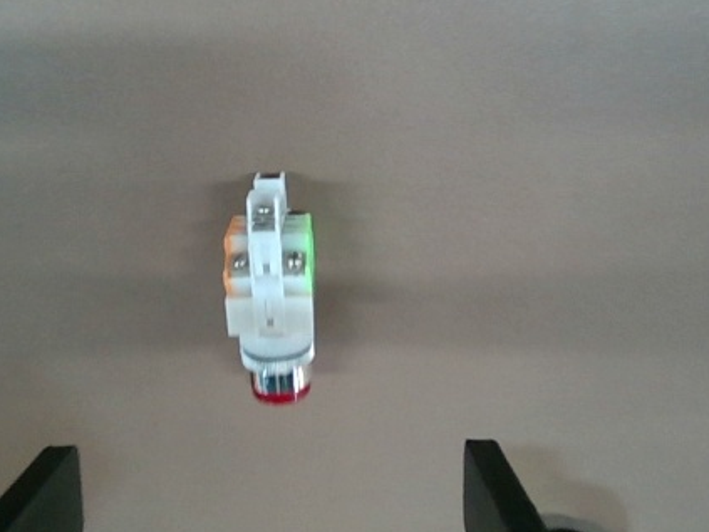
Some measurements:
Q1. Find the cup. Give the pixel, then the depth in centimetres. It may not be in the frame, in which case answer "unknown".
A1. unknown

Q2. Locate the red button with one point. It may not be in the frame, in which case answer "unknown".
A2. (274,286)

